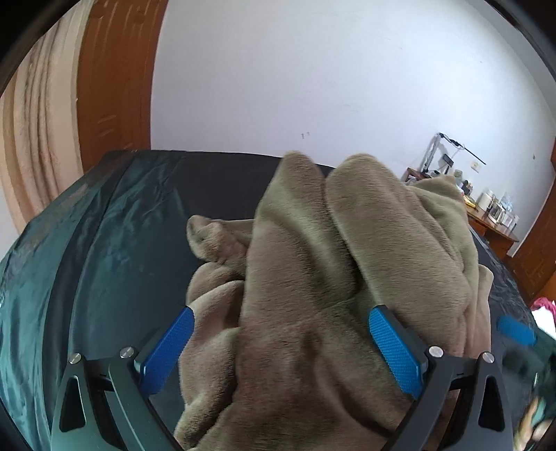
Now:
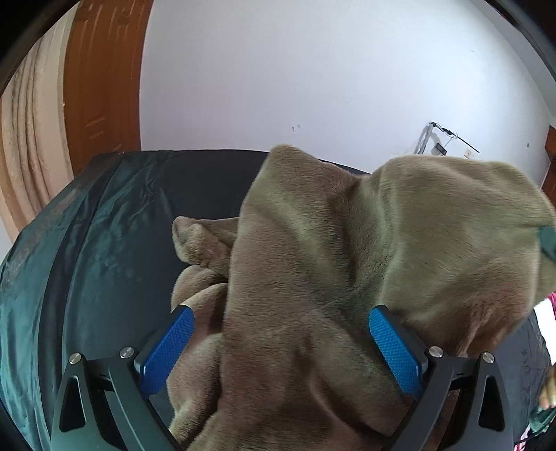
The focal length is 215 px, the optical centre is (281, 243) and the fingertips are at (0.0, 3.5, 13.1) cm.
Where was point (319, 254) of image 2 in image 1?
[330, 258]
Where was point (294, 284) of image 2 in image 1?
[308, 283]
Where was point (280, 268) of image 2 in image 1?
[295, 267]
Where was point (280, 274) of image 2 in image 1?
[295, 273]
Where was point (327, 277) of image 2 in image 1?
[336, 280]
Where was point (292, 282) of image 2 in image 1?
[306, 282]
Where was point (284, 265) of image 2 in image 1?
[299, 265]
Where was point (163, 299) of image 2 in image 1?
[176, 295]
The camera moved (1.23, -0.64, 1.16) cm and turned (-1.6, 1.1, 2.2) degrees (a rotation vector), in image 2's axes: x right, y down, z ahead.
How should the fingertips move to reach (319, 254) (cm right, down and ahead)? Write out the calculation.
Same point in image 1: (330, 258)
Lens distortion: small
With the camera's turn undone = (330, 258) rotated by (1.6, -1.1, -2.2) degrees = (326, 250)
Shift in x = 326 - 319 = 7 px, too small to triangulate
Estimated depth ≈ 13.5 cm
Right of the camera = (x - centre x) · depth / focal length = (319 - 281) · 13.5 / 215 = 2.4 cm
Down from the camera = (y - centre y) · depth / focal length = (254 - 243) · 13.5 / 215 = 0.7 cm
From the fingertips = (right, down, depth) - fingertips = (2.4, 0.7, 13.5) - (0.0, 3.5, 13.1) = (2.4, -2.8, 0.4) cm
Between the fingers? no
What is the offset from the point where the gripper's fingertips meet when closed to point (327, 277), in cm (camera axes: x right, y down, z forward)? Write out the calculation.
Same point in image 1: (336, 280)
Lens distortion: too large to triangulate
Estimated depth ≈ 13.2 cm
Right of the camera = (x - centre x) · depth / focal length = (327 - 281) · 13.2 / 215 = 2.8 cm
Down from the camera = (y - centre y) · depth / focal length = (277 - 243) · 13.2 / 215 = 2.1 cm
From the fingertips = (right, down, depth) - fingertips = (2.8, 2.1, 13.2) - (0.0, 3.5, 13.1) = (2.8, -1.4, 0.1) cm
Between the fingers? maybe
